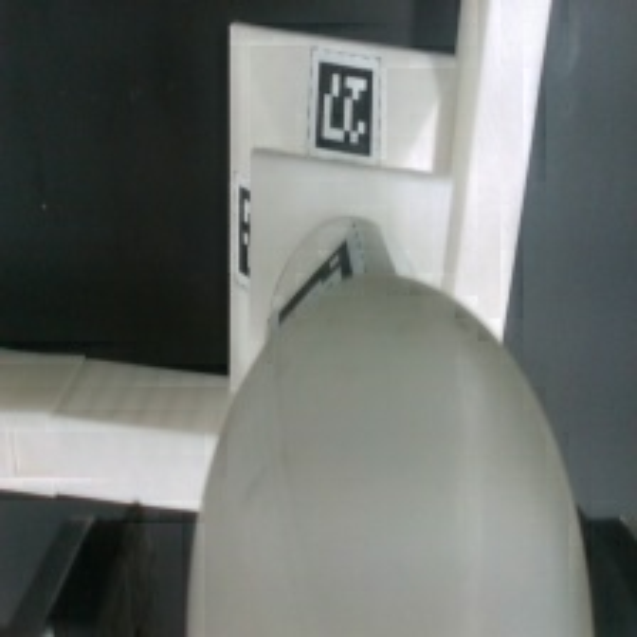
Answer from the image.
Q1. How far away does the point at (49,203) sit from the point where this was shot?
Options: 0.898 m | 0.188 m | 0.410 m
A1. 0.188 m

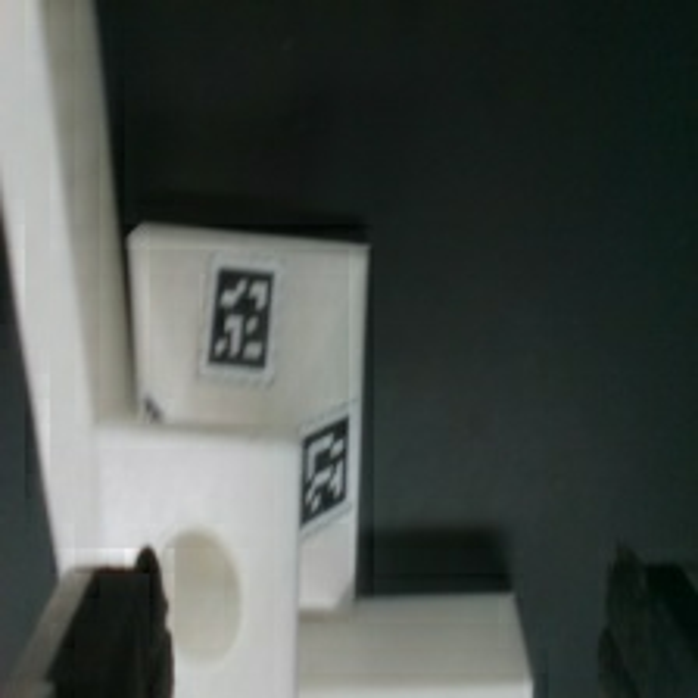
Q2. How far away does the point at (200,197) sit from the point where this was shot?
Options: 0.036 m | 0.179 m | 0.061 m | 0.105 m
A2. 0.179 m

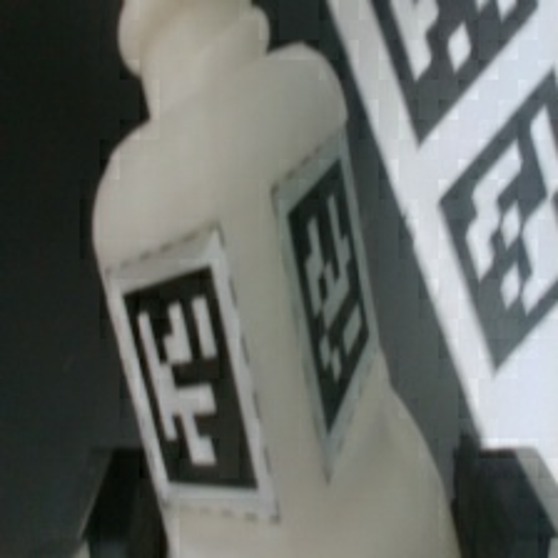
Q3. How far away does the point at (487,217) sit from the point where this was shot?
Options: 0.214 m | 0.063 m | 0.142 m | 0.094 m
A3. 0.142 m

